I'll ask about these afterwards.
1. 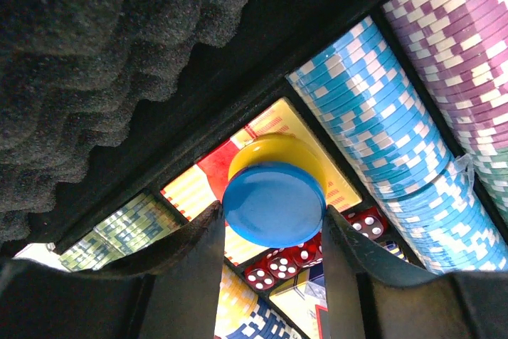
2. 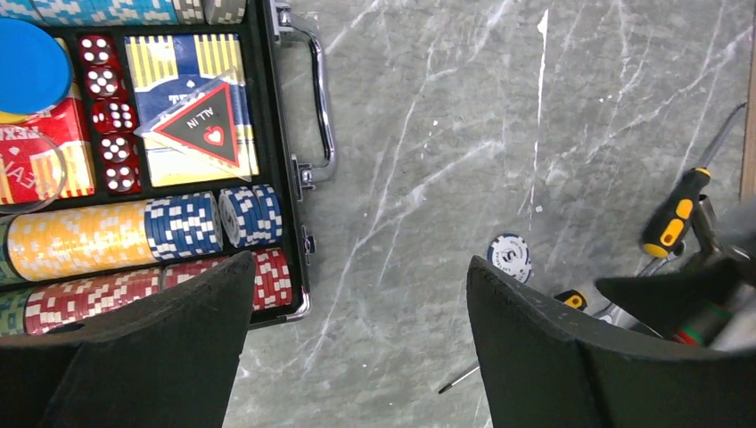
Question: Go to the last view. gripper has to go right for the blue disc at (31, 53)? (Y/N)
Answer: N

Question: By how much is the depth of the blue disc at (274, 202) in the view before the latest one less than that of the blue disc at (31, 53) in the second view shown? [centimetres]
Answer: 6.4 centimeters

